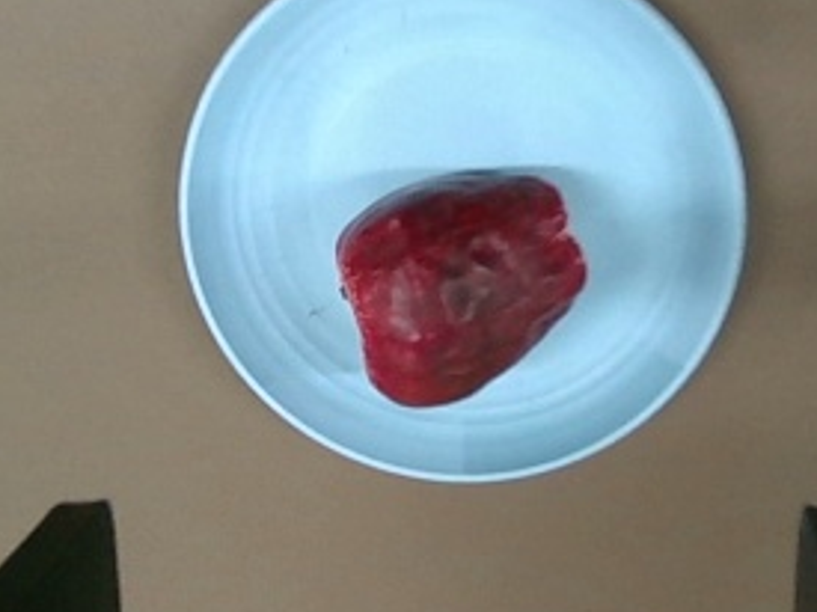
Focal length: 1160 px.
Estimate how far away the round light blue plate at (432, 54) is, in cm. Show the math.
Real size ≈ 20.1 cm
Opposite edges: (179, 207), (744, 207)
Size in pixels = 744 - 179 = 565 px
Distance from the camera = focal length × real size / size in pixels = 1160 × 20.1 / 565 = 41.3 cm
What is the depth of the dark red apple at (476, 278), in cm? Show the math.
Real size ≈ 7.7 cm
Opposite edges: (359, 318), (578, 244)
Size in pixels = √((578 - 359)² + (318 - 244)²) = 231 px
Distance from the camera = focal length × real size / size in pixels = 1160 × 7.7 / 231 = 38.7 cm
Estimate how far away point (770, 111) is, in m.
0.425
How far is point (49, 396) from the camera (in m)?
0.456
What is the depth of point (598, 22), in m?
0.408
